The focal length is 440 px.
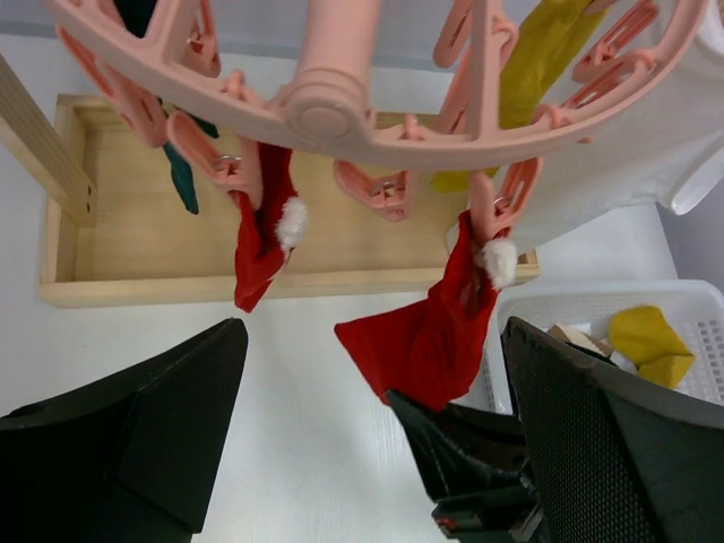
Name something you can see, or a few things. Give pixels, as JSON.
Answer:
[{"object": "hanger", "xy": [329, 108]}, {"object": "teal sock", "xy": [180, 187]}]

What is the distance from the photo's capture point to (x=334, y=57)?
12.7 centimetres

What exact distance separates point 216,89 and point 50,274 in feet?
1.340

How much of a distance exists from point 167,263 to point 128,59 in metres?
0.418

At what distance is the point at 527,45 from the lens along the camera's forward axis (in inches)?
12.99

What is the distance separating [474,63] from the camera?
16.7cm

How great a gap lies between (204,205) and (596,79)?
0.455 meters

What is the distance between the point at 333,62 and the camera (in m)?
0.127

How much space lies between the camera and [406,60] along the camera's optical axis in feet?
2.290

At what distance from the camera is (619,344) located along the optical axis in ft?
1.951

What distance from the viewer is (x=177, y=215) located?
20.87 inches

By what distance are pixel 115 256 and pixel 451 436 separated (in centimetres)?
42.5

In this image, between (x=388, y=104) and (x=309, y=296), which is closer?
(x=309, y=296)

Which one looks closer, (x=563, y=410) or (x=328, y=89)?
(x=563, y=410)

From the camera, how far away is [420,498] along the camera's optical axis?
0.504 metres

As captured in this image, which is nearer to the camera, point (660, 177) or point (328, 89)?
point (328, 89)

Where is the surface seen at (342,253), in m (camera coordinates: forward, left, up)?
(0.566, 0.033, 0.023)

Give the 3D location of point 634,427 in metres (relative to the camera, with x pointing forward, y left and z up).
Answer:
(0.074, -0.045, -0.026)
